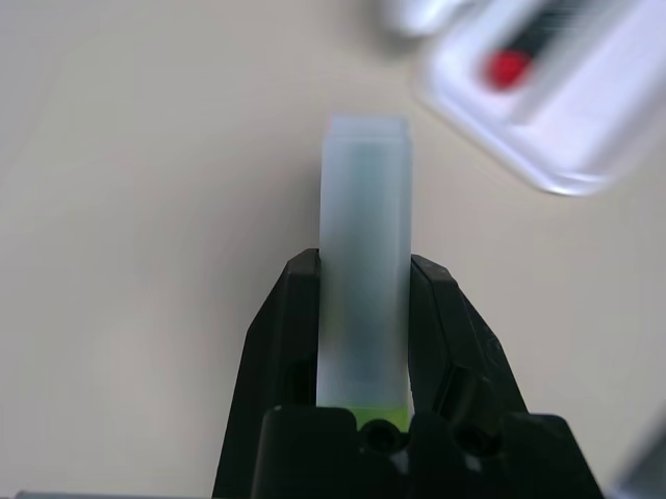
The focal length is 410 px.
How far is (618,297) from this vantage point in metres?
0.156

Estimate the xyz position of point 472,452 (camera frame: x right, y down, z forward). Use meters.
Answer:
(0.021, 0.030, 0.061)

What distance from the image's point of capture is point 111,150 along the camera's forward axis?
173 mm

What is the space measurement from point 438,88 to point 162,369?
158 mm

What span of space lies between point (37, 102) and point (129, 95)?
0.041m

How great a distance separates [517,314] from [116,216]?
0.166 metres

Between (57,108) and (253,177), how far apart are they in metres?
0.093

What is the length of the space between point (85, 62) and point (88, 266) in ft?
0.301

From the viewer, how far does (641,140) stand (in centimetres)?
16.4

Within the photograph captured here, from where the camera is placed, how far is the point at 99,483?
153 mm

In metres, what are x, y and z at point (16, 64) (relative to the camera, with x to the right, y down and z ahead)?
(-0.141, -0.084, 0.182)

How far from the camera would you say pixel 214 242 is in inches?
6.54

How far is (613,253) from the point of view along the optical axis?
0.520 feet

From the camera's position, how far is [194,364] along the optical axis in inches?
6.28

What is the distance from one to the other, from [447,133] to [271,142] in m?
0.073

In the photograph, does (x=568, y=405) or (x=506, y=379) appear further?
(x=568, y=405)

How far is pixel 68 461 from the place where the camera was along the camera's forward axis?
0.154m

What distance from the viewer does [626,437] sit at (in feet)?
0.488

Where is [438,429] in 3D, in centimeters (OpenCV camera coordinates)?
(1.6, 2.7, 6.1)

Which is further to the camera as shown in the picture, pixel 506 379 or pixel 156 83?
pixel 156 83

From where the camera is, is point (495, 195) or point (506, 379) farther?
point (495, 195)
